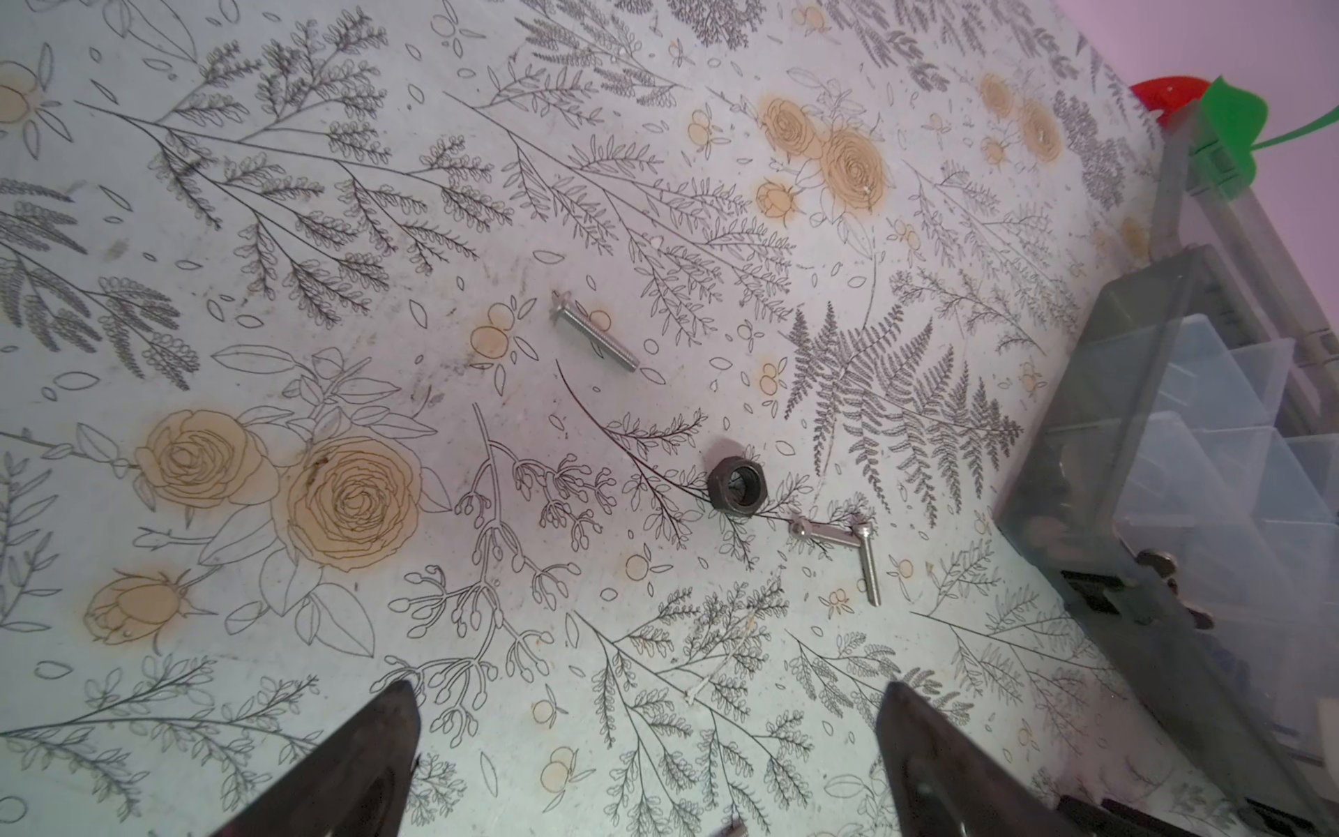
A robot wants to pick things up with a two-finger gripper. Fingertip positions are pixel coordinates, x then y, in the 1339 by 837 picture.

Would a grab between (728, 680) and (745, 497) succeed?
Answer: No

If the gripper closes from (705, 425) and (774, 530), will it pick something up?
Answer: Yes

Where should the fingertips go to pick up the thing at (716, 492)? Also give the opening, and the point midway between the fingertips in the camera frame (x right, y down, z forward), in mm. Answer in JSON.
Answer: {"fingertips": [[727, 430], [736, 545]], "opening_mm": 44, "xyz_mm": [31, 21, 191]}

